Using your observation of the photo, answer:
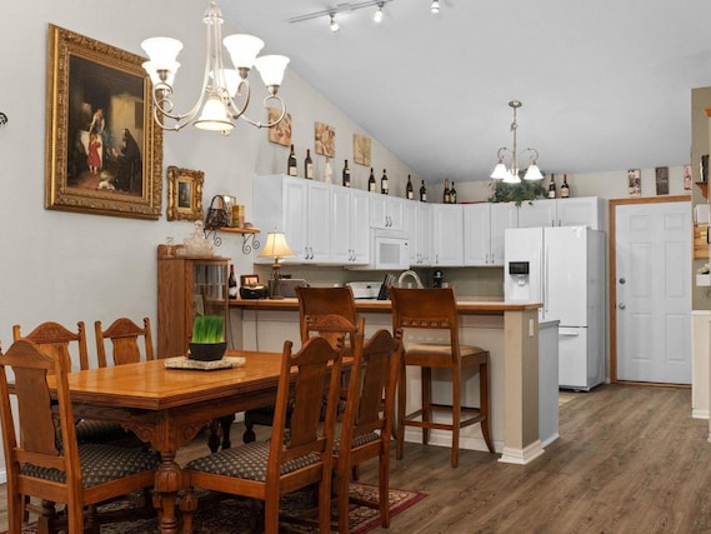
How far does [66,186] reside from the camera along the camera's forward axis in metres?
4.80

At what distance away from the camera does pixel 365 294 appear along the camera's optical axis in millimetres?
7646

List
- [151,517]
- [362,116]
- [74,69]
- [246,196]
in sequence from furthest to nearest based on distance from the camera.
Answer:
[362,116] > [246,196] > [74,69] > [151,517]

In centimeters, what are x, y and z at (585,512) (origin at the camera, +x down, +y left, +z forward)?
(121, -114, 382)

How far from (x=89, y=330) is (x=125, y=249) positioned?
1.99ft

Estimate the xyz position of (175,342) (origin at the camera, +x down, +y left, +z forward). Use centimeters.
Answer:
(53, 126, 540)

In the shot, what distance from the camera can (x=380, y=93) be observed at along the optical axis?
7.19m

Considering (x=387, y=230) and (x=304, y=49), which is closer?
(x=304, y=49)

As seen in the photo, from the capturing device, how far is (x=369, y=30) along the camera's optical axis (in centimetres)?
611

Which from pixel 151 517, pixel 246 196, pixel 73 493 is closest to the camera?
pixel 73 493

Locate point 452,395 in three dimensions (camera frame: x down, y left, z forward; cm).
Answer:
(82, -62, 489)

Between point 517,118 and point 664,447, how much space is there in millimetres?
3491

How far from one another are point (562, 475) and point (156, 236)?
125 inches

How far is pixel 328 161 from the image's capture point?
7373 millimetres

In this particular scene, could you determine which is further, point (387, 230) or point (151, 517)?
point (387, 230)

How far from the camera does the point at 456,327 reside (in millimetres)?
4627

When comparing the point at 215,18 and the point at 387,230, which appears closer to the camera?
the point at 215,18

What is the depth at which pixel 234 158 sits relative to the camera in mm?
6265

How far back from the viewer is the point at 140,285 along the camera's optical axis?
17.7 ft

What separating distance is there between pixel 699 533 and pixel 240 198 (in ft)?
13.7

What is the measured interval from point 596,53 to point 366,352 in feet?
13.2

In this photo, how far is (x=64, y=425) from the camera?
8.68ft

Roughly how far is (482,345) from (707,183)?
2366 millimetres
